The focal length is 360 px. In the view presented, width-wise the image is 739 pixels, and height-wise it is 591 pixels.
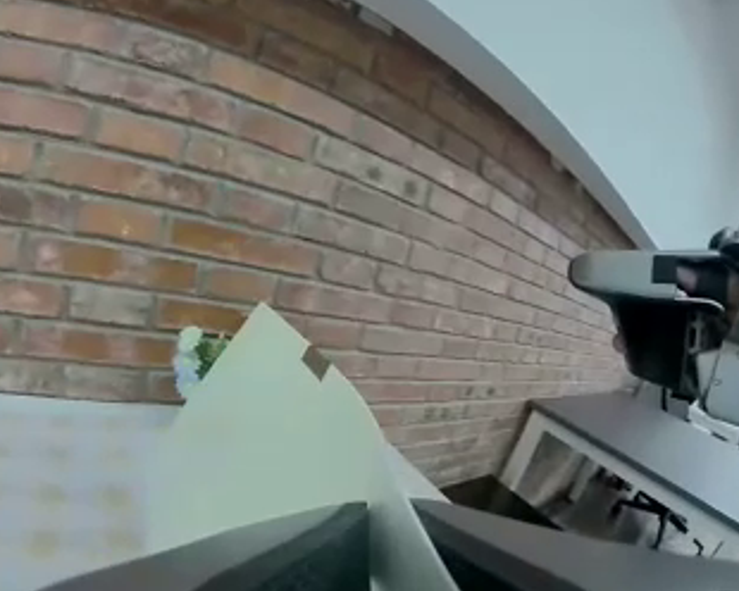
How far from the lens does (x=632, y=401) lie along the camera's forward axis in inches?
64.57

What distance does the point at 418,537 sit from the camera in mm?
83

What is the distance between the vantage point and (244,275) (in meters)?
0.532

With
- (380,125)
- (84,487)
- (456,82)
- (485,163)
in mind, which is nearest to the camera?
(84,487)

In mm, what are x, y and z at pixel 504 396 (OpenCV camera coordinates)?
(420, 310, 1052)

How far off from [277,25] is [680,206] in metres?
1.635

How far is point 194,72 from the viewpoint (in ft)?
1.385

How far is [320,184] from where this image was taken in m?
0.565

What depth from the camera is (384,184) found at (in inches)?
24.78

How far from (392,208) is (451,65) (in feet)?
0.911

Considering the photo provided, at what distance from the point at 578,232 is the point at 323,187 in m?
0.872

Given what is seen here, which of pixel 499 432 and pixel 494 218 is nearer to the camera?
pixel 494 218

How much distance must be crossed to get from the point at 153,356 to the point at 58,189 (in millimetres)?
264

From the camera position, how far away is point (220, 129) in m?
0.462

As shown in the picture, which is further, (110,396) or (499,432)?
(499,432)

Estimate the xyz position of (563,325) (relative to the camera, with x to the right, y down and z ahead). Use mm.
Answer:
(670, 93, 1154)

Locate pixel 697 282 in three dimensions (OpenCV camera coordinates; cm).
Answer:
(21.0, -1.3, 18.6)

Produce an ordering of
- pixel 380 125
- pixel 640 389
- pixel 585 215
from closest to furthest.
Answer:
pixel 380 125
pixel 585 215
pixel 640 389

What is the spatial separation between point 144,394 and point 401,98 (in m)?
0.646

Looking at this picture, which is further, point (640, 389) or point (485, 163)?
point (640, 389)

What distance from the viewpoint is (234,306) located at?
535mm

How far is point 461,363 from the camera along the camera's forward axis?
88.1 cm

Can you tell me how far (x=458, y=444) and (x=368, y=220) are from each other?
71.6 cm
